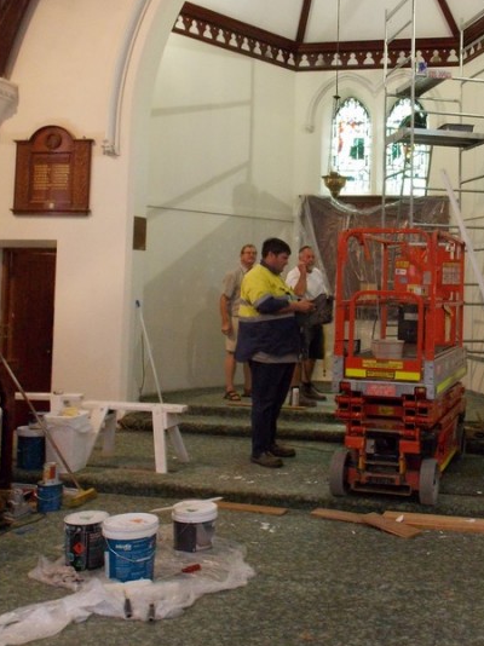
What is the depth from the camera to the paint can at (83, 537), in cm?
423.0
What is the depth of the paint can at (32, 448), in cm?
594.5
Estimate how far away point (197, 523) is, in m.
4.457
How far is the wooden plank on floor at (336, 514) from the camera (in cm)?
522.7
